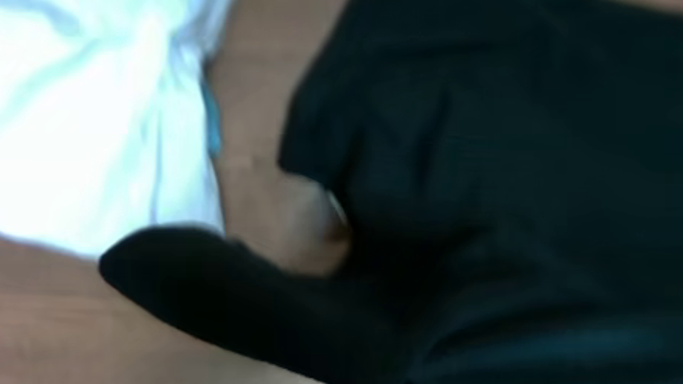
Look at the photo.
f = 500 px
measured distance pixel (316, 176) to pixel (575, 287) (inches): 8.8
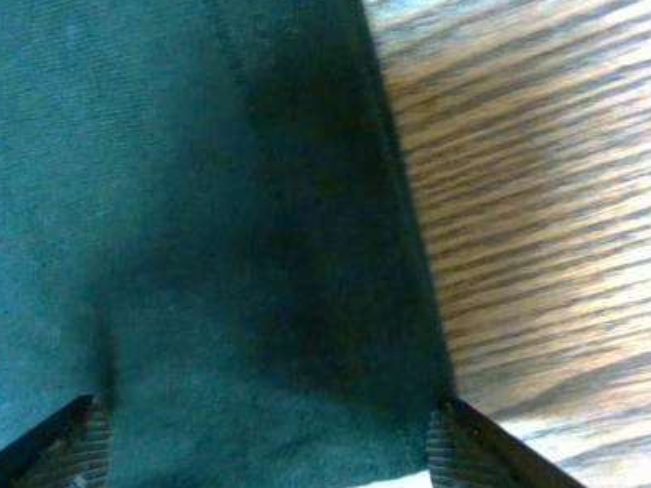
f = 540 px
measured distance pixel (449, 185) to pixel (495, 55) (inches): 0.8
